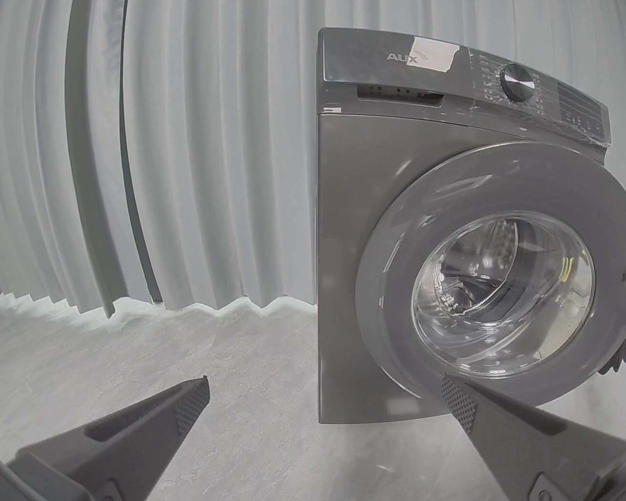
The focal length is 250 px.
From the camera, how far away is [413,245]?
0.356m

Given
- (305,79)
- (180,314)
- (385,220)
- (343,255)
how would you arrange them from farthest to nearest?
(180,314) > (305,79) > (343,255) > (385,220)

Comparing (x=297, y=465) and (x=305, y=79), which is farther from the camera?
(x=305, y=79)

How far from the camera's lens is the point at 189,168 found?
826 mm

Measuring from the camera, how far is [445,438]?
1.696ft

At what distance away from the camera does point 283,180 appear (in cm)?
88.3

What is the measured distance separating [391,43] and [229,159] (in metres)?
0.723

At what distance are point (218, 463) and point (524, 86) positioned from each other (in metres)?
0.973

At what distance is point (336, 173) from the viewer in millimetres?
339

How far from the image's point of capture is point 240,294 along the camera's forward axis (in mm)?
1124

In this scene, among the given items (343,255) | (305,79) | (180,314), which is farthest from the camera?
(180,314)

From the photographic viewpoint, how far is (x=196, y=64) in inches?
27.58

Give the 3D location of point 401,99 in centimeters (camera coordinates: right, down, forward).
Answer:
(11.8, -20.4, 29.4)

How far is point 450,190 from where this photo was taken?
1.062ft

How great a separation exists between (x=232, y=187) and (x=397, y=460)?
1.002m

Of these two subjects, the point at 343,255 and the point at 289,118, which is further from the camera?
the point at 289,118

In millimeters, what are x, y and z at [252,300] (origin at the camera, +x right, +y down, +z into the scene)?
(-271, 222, 1092)

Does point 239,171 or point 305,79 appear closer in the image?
point 305,79

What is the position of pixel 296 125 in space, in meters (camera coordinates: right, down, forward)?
(-0.057, -0.426, 0.799)

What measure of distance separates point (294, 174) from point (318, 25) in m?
0.538

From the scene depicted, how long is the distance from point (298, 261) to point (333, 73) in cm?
77.8

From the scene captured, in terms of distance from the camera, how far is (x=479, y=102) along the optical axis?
28.0 centimetres

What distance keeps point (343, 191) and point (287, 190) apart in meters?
0.579
